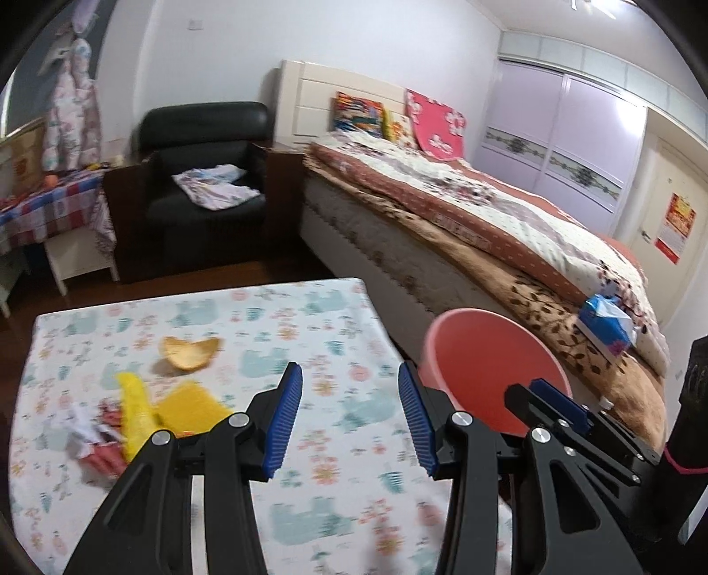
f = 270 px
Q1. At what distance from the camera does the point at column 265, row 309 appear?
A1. 34cm

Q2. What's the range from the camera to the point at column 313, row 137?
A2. 156cm

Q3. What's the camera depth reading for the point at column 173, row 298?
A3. 31cm

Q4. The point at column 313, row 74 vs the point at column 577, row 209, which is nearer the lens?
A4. the point at column 313, row 74

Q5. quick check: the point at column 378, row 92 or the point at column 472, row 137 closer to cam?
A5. the point at column 378, row 92

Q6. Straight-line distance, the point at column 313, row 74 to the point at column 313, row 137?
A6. 46cm

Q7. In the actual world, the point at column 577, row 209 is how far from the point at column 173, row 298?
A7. 294cm

